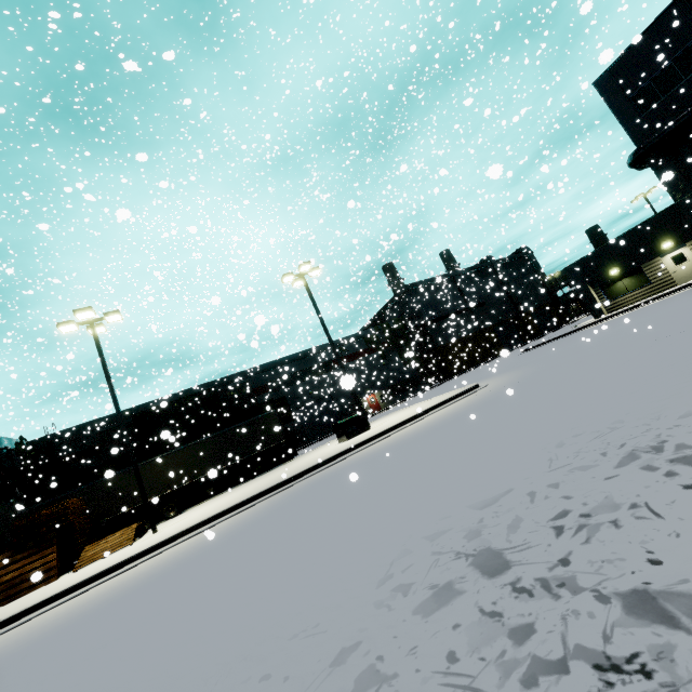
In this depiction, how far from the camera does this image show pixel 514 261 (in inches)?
2596

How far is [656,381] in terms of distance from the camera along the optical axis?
17.0 ft

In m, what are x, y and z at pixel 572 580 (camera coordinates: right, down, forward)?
(1.33, 1.38, 2.04)

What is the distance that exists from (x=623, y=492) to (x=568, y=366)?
382 inches

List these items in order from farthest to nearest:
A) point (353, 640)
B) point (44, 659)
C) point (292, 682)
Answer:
point (44, 659), point (353, 640), point (292, 682)

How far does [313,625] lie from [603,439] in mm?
3534

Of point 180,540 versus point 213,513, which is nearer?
point 180,540

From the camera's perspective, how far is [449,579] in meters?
2.58

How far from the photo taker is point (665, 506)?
7.57 ft

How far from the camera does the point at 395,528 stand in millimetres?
4016

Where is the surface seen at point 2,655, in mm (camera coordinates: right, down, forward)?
(-6314, 5697, 6363)

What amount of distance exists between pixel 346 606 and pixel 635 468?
8.87 ft

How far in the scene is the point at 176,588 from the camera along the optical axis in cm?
559

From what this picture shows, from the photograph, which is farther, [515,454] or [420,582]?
[515,454]

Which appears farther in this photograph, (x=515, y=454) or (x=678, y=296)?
(x=678, y=296)

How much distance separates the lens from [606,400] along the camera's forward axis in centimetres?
536

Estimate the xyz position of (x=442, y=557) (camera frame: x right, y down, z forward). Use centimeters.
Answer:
(82, 179, 292)

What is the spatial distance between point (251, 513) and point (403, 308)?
4996 centimetres

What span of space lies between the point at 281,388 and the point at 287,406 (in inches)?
449

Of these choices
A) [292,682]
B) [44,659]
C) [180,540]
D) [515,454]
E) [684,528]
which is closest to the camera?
[684,528]

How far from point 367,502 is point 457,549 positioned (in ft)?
9.62

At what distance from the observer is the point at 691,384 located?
4.38 metres

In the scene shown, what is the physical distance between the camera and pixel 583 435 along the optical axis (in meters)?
4.27
